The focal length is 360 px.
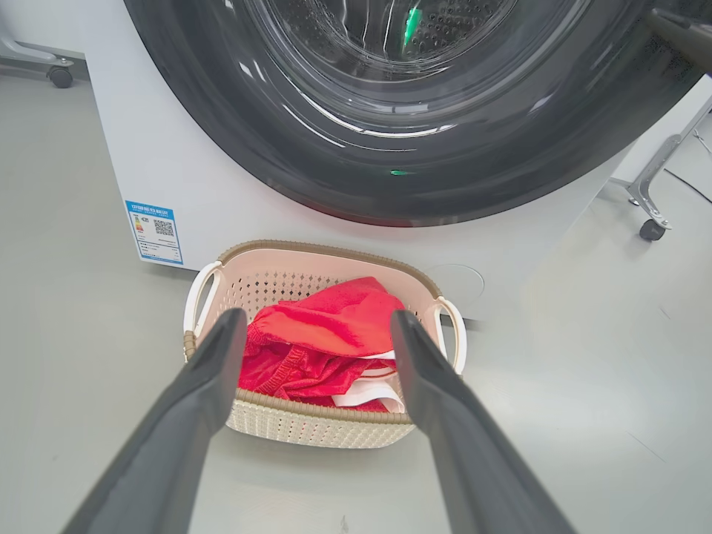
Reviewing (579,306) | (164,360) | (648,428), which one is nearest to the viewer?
(164,360)

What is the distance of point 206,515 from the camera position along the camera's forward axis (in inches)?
13.07

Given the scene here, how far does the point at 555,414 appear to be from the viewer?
1.688 ft

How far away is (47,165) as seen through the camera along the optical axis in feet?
2.059

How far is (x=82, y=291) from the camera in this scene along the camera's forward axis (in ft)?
1.516

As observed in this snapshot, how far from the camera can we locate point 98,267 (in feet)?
1.633

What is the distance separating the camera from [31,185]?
572 millimetres

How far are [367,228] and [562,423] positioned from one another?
1.249 feet

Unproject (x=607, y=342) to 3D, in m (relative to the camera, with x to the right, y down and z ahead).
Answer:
(0.436, 0.131, 0.647)

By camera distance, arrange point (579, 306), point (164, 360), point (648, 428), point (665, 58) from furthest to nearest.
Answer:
point (579, 306) → point (648, 428) → point (164, 360) → point (665, 58)

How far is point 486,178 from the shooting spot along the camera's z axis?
385mm

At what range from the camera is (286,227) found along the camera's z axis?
19.25 inches

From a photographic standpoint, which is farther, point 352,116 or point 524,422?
point 524,422

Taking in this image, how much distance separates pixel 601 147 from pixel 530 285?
15.51 inches

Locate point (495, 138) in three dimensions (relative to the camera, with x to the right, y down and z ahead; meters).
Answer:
(0.135, -0.124, 0.364)

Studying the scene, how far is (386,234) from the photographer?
0.492 metres

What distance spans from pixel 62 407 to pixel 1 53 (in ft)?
3.569

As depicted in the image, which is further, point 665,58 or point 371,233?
point 371,233

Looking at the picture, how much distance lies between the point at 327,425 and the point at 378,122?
31.0cm

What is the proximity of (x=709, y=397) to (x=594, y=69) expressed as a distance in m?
0.617

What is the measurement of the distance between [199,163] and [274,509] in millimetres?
402

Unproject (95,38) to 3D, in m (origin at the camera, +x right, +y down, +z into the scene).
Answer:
(-0.269, -0.239, 0.354)
